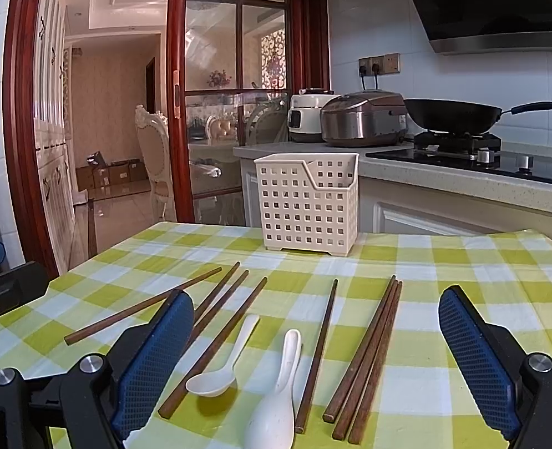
Input: What's the distance to the point at 436,64 from the camera position (millimetres)? Format: JSON
Output: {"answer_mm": 1168}
Input: What's the distance to the point at 276,208 from the camera position (millimetres)? Format: JSON
Output: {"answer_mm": 536}
Input: What's the distance to the point at 300,29 from the camera position (millimetres)? Format: JSON
Output: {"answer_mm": 1671}
